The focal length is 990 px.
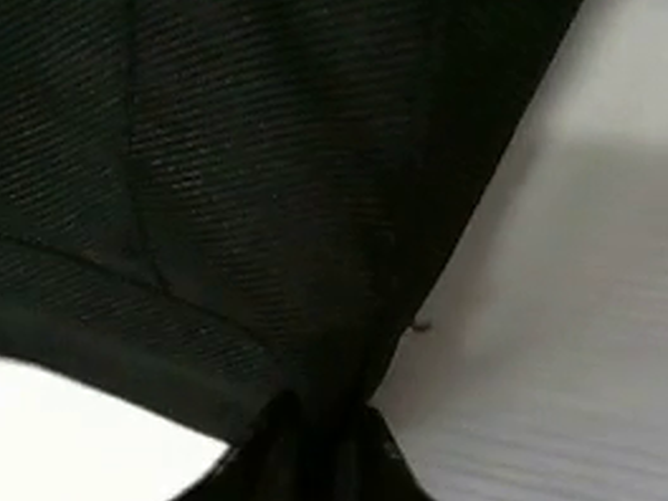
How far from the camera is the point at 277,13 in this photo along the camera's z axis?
109mm

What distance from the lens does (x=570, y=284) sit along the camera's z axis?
12.1cm

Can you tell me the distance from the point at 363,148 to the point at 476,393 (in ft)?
0.137

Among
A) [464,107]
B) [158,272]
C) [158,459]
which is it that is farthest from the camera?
[158,459]

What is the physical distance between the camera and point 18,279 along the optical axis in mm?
153

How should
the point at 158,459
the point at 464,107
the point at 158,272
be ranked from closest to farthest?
the point at 464,107 < the point at 158,272 < the point at 158,459

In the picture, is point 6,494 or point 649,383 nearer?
point 649,383

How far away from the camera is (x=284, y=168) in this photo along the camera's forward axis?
12.2cm

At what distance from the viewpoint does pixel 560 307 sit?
12.4 cm

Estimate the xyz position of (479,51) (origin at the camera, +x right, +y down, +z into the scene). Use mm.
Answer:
(15, -21, 106)

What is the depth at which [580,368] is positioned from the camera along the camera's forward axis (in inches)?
5.03

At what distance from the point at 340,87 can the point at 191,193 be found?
0.028 m

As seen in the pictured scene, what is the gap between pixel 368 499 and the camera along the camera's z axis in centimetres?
10.3

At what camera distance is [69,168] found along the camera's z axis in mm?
134

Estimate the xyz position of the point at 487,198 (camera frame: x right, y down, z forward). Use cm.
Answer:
(1.9, -0.6, 12.0)

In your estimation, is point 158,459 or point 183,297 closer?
point 183,297

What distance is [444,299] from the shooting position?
13.2cm

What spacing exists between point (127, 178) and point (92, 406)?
0.202ft

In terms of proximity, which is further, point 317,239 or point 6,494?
point 6,494

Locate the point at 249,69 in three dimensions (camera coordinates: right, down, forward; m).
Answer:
(-0.010, -0.020, 0.115)

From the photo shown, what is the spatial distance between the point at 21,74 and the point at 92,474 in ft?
0.298

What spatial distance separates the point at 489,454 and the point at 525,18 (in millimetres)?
67

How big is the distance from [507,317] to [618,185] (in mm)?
25
